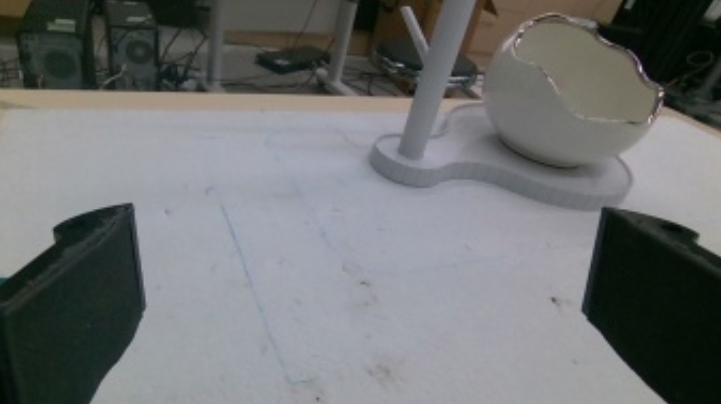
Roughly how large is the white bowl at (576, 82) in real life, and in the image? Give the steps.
Actual size ≈ 12.5 cm
Edge pixels: (499, 47), (630, 144)
Size in pixels = sqrt((630 - 499)^2 + (144 - 47)^2) = 163 px
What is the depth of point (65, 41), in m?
1.287
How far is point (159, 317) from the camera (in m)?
0.209
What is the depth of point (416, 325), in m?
0.234
